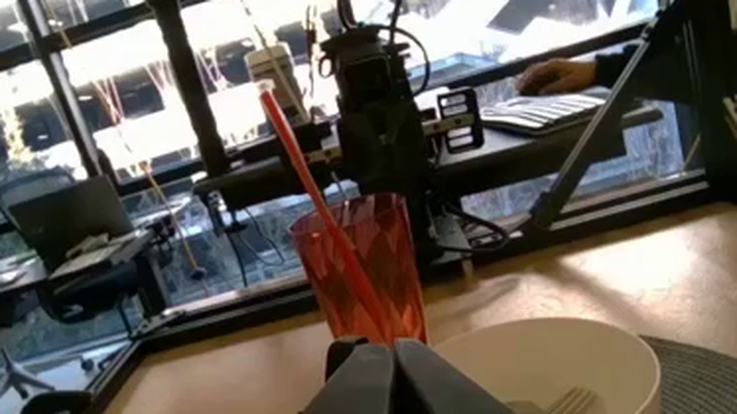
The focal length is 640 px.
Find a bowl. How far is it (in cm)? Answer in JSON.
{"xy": [531, 357], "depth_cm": 43.5}
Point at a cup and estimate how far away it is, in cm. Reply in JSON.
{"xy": [373, 219], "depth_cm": 50.2}
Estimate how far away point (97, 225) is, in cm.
280.7
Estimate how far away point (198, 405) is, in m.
0.65
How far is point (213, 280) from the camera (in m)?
3.19
